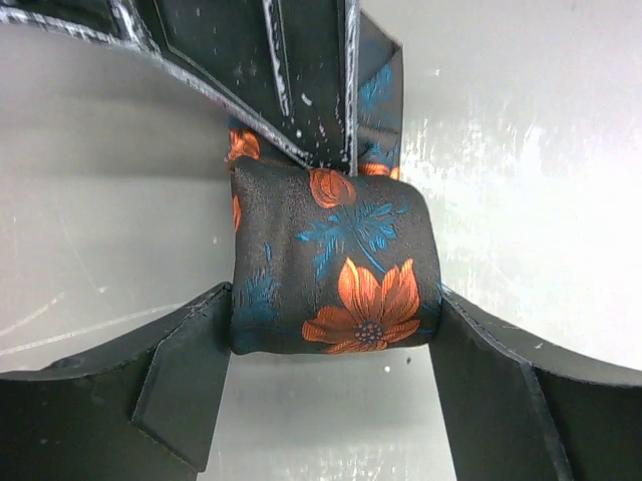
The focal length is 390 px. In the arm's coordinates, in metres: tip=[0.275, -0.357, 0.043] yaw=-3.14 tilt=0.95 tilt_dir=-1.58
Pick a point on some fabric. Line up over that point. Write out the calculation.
Fabric: at (337, 265)
Spot straight below the gripper: (328, 291)
Error right in the image ≈ 0.003 m
Error up in the image ≈ 0.010 m
Image right, in the arm's axes = (cos(yaw), sin(yaw)) = (cos(-3.14), sin(-3.14)) = (-1.000, -0.002)
Image up, in the arm's axes = (-sin(yaw), cos(yaw)) = (0.002, -1.000)
Move = error right × image right + error up × image up = 0.003 × (-1.000, -0.002) + 0.010 × (0.002, -1.000) = (-0.003, -0.010) m
Target = tip + move = (0.275, -0.357) + (-0.003, -0.010) = (0.272, -0.367) m
Distance to move = √((-0.003)² + (-0.010)²) = 0.010 m
Lined up before moving (within 0.02 m)? 0.010 < 0.02, so yes
